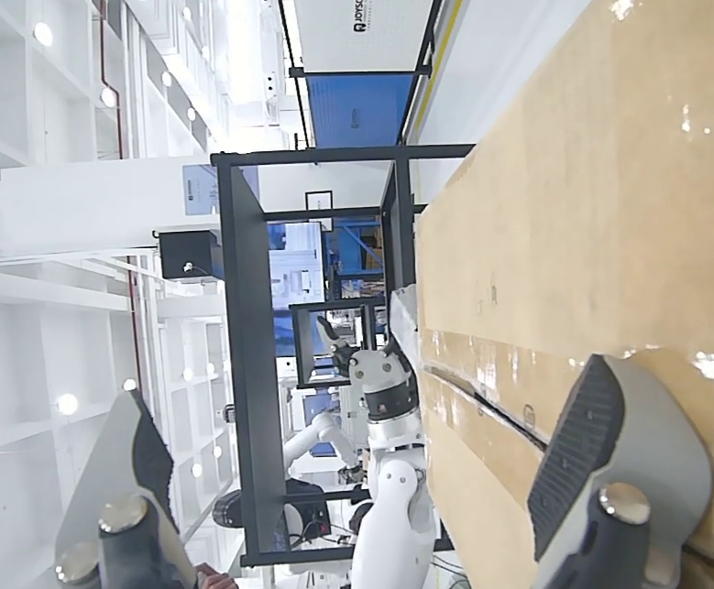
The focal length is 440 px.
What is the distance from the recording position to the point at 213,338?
5.991m

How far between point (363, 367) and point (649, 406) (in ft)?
1.588

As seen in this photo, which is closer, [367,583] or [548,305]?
[548,305]

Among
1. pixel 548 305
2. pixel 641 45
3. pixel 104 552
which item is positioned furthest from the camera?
pixel 548 305

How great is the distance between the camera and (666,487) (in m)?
0.069

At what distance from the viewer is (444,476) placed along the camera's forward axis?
0.290 metres

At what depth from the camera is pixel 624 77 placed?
0.318ft

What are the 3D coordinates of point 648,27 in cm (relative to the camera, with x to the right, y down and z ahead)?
(5.8, -5.3, 8.8)

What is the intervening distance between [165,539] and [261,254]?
3.193ft

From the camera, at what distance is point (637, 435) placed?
7.3 cm

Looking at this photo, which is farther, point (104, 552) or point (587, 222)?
point (587, 222)

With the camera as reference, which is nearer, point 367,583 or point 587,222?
point 587,222

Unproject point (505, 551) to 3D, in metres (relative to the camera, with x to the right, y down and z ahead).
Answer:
(0.062, 0.113, 0.176)

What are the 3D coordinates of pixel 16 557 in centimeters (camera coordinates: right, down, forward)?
(-275.7, 211.2, 333.6)

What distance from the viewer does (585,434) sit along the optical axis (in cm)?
8.2

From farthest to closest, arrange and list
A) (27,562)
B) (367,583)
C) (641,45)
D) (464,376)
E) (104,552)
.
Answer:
1. (27,562)
2. (367,583)
3. (464,376)
4. (641,45)
5. (104,552)

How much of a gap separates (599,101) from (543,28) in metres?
2.000

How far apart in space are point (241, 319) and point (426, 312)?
570mm

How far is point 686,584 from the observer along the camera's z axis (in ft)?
0.236

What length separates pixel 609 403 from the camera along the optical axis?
0.080 m

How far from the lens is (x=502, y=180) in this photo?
6.71 inches

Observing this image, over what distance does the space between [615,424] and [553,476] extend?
0.018 meters

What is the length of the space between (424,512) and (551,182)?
0.471m
